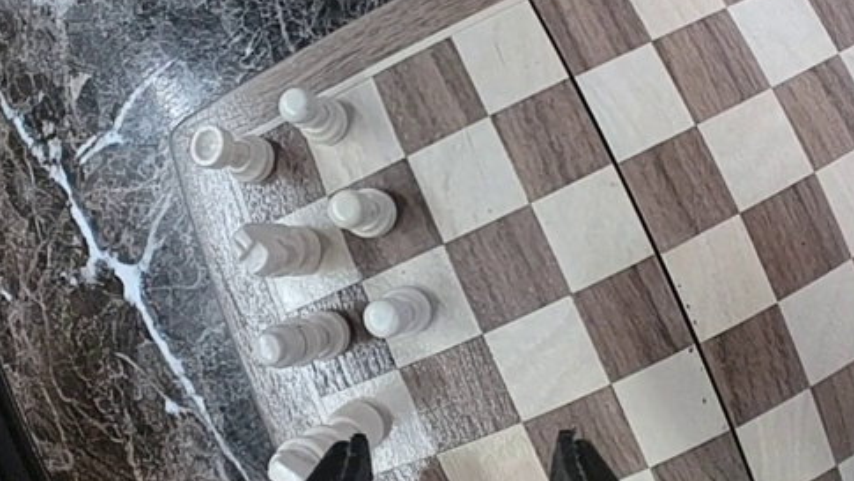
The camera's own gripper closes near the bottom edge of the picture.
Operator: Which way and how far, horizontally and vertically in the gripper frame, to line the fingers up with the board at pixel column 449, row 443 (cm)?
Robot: 0.4 cm to the left and 6.9 cm down
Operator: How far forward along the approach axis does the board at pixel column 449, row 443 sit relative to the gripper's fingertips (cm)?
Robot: 6.0 cm
